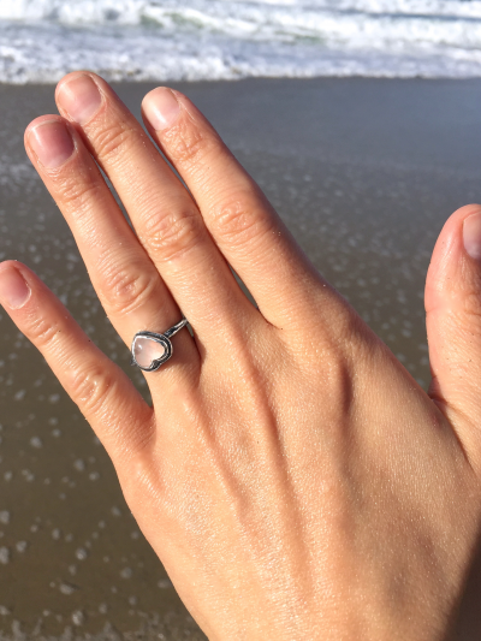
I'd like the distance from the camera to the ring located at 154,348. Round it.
Around 9 inches
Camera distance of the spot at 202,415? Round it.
Around 9 inches
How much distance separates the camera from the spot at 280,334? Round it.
Around 9 inches
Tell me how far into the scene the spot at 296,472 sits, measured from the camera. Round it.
Around 9 inches
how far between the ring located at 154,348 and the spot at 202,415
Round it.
Around 1 inch
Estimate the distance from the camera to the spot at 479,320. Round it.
Around 9 inches
